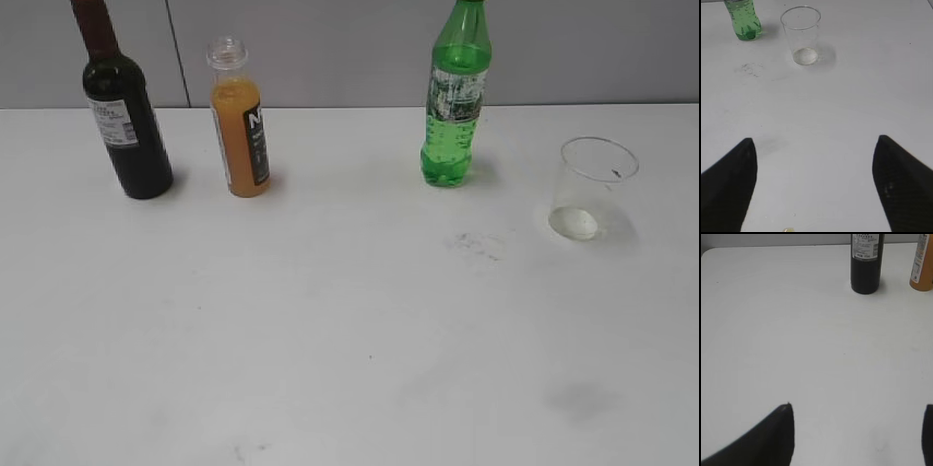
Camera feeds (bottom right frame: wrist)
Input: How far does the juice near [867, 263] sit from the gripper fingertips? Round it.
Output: Around 0.40 m
